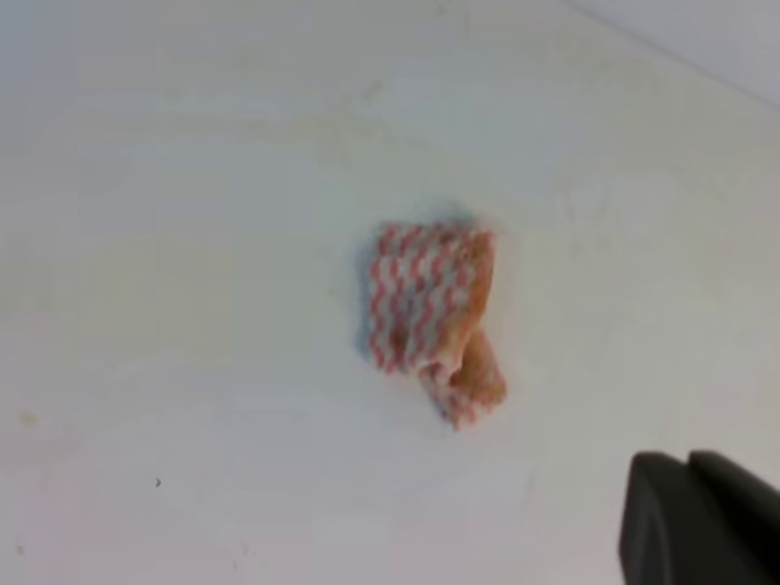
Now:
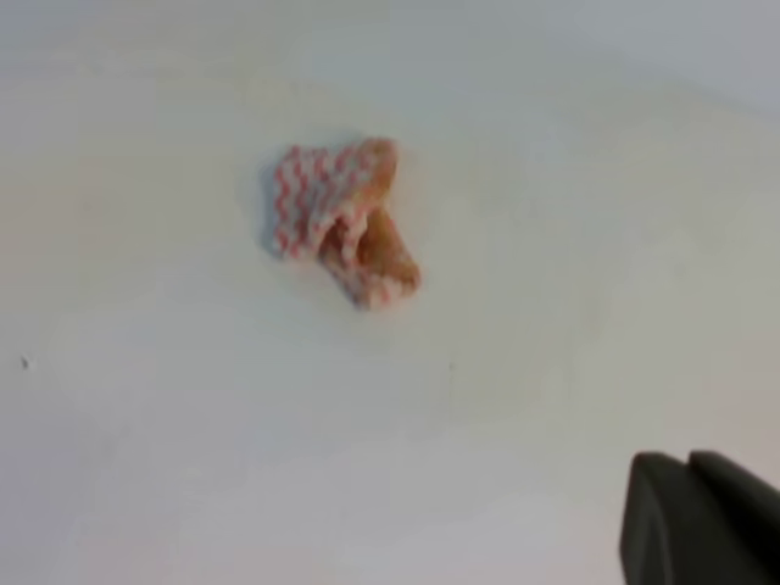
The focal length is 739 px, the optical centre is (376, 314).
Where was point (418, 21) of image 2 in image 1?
[531, 60]
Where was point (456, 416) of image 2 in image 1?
[527, 543]
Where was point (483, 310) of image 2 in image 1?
[562, 432]
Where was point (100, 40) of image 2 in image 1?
[201, 110]
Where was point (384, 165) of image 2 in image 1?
[481, 279]
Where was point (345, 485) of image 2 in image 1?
out of view
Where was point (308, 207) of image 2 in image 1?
[403, 317]
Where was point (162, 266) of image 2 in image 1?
[271, 383]
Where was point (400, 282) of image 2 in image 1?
[487, 404]
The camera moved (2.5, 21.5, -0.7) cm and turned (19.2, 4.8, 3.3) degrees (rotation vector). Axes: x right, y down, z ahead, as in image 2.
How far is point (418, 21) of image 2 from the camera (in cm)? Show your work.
Same point in image 1: (531, 60)
Lens distortion: small
With the camera's turn undone = (531, 60) rotated by (-19.2, -4.8, -3.3) degrees = (453, 312)
Disparity in y = 312 − 21 = 291 px
Pixels from centre = 312 − 314 = -2 px
Depth = (focal length × move down − pixels from centre × move ahead) ÷ disparity = (739 × 21.5 − (-2) × (-0.7)) ÷ 291 = (15888.5 − 1.4) ÷ 291 = 15887.1 ÷ 291 = 54.6 cm
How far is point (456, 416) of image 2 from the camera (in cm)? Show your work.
Same point in image 1: (527, 543)
Lens distortion: small
With the camera's turn undone = (527, 543) rotated by (-19.2, -4.8, -3.3) degrees = (507, 843)
Disparity in y = 843 − 416 = 427 px
Pixels from centre = 843 − 314 = 529 px
Depth = (focal length × move down − pixels from centre × move ahead) ÷ disparity = (739 × 21.5 − 529 × (-0.7)) ÷ 427 = (15888.5 − (-370.3)) ÷ 427 = 16258.8 ÷ 427 = 38.1 cm
